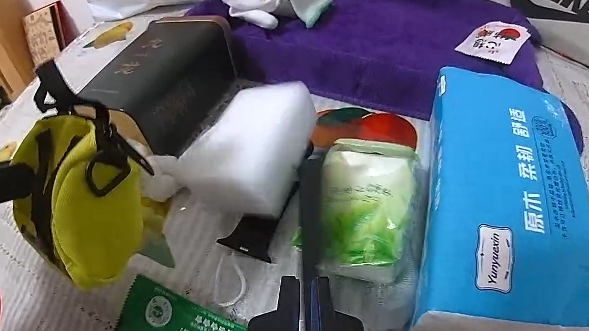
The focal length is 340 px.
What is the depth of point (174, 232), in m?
0.202
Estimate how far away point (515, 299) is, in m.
0.106
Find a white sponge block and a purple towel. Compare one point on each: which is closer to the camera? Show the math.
White sponge block: at (243, 163), depth ≈ 17.9 cm
Purple towel: at (379, 48), depth ≈ 29.4 cm
Comparison: 17.9 < 29.4
Closer: white sponge block
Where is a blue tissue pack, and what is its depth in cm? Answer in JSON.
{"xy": [512, 273], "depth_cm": 11.1}
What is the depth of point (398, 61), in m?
0.277
